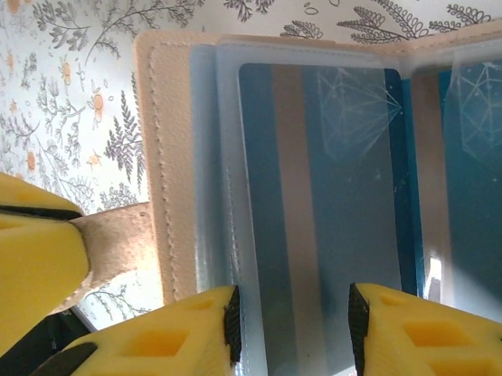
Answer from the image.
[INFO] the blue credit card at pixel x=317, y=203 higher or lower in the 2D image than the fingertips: Higher.
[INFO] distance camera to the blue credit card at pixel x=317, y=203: 0.10 m.
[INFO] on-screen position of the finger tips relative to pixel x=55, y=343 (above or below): Above.
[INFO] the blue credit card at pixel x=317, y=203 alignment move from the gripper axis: 0.01 m right / 0.02 m up.
